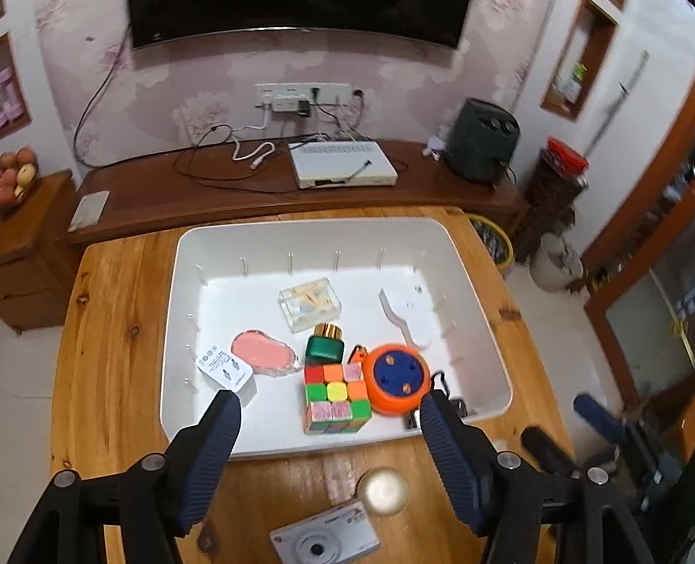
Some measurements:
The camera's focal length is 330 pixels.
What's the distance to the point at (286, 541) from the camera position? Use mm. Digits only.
219
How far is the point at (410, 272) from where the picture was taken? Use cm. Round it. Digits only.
46
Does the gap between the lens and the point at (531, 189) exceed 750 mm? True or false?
true
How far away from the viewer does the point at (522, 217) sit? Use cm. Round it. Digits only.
125
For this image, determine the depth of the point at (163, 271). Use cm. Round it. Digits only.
41
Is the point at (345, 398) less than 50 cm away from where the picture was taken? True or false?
true
